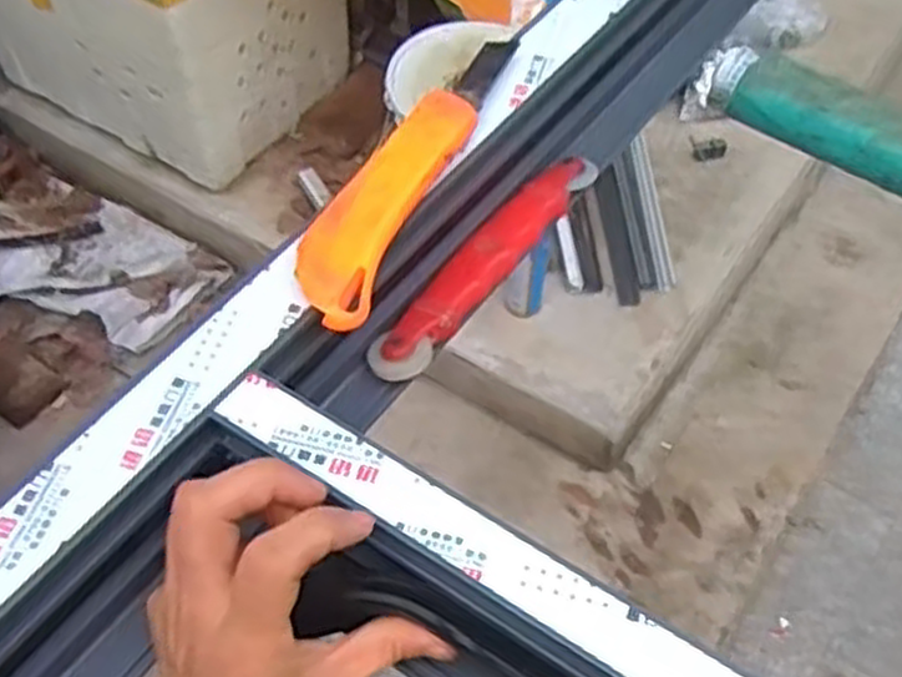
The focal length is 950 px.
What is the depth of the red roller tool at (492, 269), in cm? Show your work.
Opposite edges: (580, 158), (378, 378)
True size across the view ~ 16.4 cm
Size in pixels = sqrt((580 - 378)**2 + (378 - 158)**2) = 299 px
Distance from the camera = focal length * true size / size in pixels = 950 * 16.4 / 299 = 52.1 cm
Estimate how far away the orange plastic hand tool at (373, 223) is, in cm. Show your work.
Opposite edges: (453, 92), (321, 324)
True size across the view ~ 12.3 cm
Size in pixels = sqrt((453 - 321)**2 + (324 - 92)**2) = 267 px
Distance from the camera = focal length * true size / size in pixels = 950 * 12.3 / 267 = 43.8 cm
